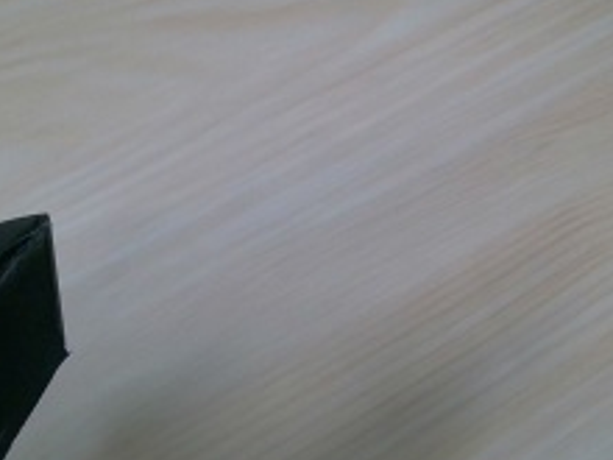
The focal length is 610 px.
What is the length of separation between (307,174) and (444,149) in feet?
0.118

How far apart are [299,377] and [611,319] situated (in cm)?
7.2

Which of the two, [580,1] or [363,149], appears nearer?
[363,149]

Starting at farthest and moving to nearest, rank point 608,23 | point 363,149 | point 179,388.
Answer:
point 608,23 > point 363,149 > point 179,388

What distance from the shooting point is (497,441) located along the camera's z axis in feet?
0.406

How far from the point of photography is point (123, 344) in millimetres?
125

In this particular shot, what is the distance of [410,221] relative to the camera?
144 mm

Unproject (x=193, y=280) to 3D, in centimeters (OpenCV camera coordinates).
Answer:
(-2.5, 1.1, 13.2)

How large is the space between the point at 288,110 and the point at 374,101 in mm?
23

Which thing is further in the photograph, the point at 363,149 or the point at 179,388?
the point at 363,149

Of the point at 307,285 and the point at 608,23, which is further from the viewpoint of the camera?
the point at 608,23

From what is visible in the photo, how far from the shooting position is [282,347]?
0.128m

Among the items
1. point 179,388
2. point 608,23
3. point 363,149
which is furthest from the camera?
point 608,23

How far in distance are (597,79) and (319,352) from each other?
112mm

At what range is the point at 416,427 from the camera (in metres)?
0.124

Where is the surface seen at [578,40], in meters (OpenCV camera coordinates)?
(0.079, -0.055, 0.174)

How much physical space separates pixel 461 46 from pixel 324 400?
10.4 cm

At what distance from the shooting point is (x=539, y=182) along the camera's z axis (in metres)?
0.152

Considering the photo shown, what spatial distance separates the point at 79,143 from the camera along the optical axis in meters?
0.142

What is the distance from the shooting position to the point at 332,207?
143 millimetres

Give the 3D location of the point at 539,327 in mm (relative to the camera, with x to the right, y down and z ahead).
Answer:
(52, 22, 135)

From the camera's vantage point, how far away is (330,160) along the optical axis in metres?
0.148

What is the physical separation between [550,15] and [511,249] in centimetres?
8.0
